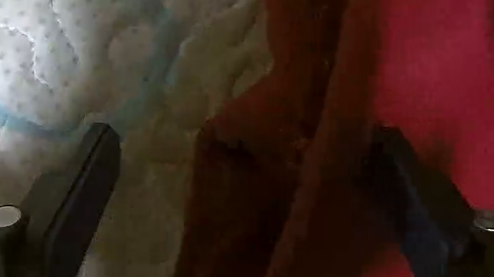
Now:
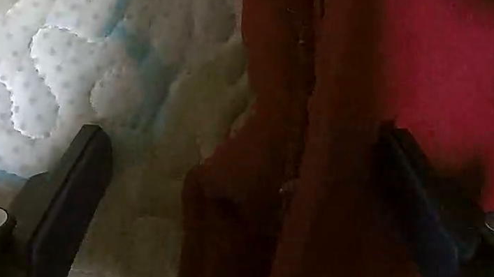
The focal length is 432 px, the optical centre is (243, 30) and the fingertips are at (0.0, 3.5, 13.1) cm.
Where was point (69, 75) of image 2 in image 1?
[88, 29]
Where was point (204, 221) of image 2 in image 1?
[214, 169]
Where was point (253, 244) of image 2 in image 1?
[266, 189]
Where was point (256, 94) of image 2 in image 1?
[274, 56]
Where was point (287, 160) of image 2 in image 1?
[299, 119]
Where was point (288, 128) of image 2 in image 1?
[301, 88]
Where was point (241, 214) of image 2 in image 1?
[254, 161]
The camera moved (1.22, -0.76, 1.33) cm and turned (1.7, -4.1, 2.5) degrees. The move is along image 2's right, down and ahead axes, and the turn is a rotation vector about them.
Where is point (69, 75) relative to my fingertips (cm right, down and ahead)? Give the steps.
Match in image 1: (88, 29)
Lens distortion: too large to triangulate
Depth: about 12.0 cm
Right of the camera: about -5.1 cm
Down from the camera: about 1.3 cm
From the fingertips = (right, down, depth) - fingertips = (-5.1, 1.3, 12.0) - (0.0, 3.5, 13.1) = (-5.1, -2.2, -1.1) cm
Would closing now pinch that exact spot? no
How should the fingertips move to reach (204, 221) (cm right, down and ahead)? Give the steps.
Match in image 1: (214, 169)
Lens distortion: significant, but it mostly cancels in the depth
Corrected for the turn = (214, 169) rotated by (-1.7, 4.1, -2.5) degrees = (251, 183)
Parallax in x = 251 - 204 = 47 px
Pixels from centre = 251 - 243 = 8 px
Depth = (focal length * move right - pixels from centre * move ahead) / parallax = (432 * 1.22 - 8 * 1.33) / 47 = (527.04 - 10.64) / 47 = 516.4 / 47 = 11.0 cm
Right of the camera: about -1.1 cm
Down from the camera: about 5.2 cm
From the fingertips = (right, down, depth) - fingertips = (-1.1, 5.2, 11.0) - (0.0, 3.5, 13.1) = (-1.1, 1.7, -2.1) cm
Would closing now pinch that exact spot? maybe
